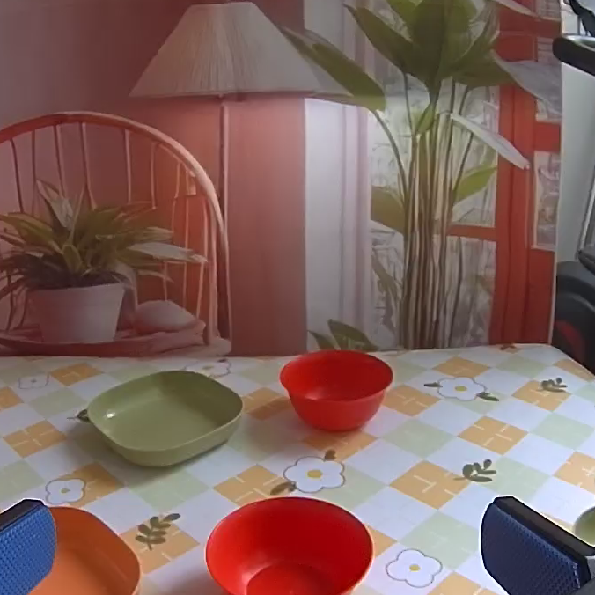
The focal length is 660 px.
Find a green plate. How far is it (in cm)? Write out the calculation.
Location: (173, 415)
Edges: (107, 440), (231, 390)
Apparent size = sqrt((231 - 107)^2 + (440 - 390)^2) = 134 px
True size: about 14.1 cm
Distance = focal length * true size / apparent size = 660 * 14.1 / 134 = 69.4 cm
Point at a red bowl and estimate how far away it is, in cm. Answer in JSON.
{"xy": [286, 558], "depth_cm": 49.4}
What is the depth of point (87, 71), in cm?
76.2
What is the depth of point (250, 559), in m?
0.486
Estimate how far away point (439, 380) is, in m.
0.766
